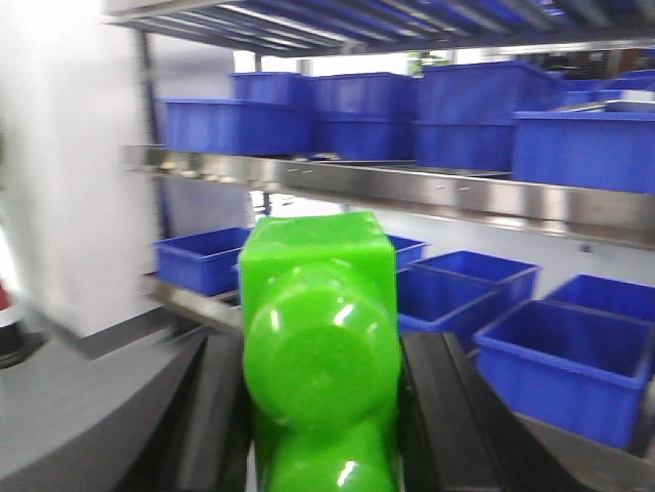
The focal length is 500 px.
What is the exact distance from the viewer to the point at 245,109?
63.23 inches

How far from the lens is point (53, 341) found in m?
2.402

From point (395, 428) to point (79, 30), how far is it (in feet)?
7.019

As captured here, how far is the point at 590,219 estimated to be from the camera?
3.373 ft

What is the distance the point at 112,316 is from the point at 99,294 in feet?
0.413

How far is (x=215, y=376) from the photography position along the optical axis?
0.101 meters

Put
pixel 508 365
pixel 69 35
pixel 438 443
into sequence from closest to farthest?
pixel 438 443, pixel 508 365, pixel 69 35

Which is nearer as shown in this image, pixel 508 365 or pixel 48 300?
pixel 508 365

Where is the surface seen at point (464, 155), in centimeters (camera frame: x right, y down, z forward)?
(44.4, -20.2, 150.6)

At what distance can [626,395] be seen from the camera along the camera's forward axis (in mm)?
1122

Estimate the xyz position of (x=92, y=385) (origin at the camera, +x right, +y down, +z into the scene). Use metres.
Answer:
(-0.900, 0.659, 2.064)

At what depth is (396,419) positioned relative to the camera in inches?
4.00

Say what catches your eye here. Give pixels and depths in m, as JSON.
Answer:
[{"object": "green block", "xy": [318, 347], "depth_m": 0.091}]

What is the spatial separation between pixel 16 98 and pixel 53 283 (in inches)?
30.09

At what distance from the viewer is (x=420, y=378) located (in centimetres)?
9.6

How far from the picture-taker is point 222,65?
225.5 cm

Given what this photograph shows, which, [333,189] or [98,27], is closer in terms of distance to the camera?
[333,189]

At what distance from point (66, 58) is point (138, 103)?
0.986ft
